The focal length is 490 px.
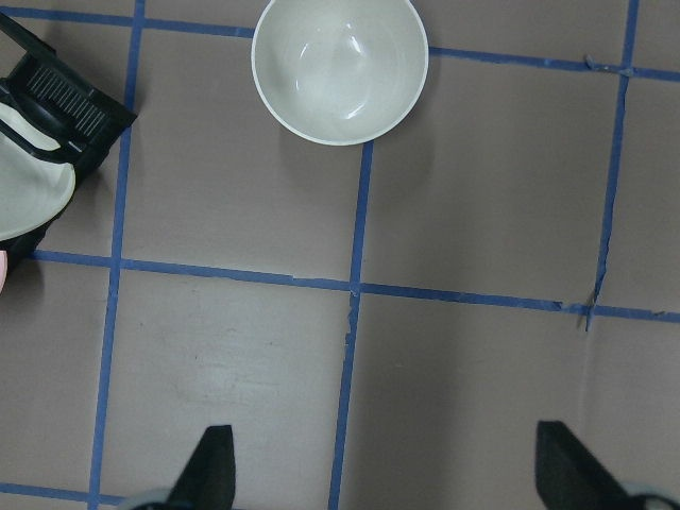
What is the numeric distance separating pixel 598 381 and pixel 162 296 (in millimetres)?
447

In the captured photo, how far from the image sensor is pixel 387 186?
49.1cm

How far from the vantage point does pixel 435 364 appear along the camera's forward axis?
1.622 feet

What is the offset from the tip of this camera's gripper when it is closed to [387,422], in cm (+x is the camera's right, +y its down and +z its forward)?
(3.1, 11.1, 33.6)

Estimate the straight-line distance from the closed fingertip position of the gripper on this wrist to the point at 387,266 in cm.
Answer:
33.7

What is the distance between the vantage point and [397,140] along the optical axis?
0.49 m

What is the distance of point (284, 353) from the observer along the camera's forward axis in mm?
496

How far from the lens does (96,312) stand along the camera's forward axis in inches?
19.56

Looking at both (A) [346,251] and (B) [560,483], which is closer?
(B) [560,483]

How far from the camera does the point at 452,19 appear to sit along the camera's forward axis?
0.49 m

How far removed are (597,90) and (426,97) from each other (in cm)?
17.0

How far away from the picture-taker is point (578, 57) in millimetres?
486

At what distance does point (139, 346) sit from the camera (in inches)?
19.57

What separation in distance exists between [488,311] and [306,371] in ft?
0.63

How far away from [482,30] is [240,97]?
0.819 ft

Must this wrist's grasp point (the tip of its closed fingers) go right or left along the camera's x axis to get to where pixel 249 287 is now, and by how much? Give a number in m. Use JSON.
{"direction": "left", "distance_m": 0.108}

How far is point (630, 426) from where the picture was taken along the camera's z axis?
19.40 inches

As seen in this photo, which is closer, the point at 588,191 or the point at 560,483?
the point at 560,483

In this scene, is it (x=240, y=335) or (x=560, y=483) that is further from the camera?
(x=240, y=335)

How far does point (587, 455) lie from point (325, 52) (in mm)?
447

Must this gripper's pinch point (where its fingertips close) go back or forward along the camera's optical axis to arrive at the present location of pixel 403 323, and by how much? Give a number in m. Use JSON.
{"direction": "forward", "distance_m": 0.334}

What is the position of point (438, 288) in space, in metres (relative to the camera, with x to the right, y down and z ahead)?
(0.094, 0.034, 0.493)

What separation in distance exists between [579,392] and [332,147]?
349 millimetres

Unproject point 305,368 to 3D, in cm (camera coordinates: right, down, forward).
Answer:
(-4.0, 11.5, 49.6)

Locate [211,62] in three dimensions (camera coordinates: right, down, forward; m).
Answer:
(-0.133, -0.192, 0.490)
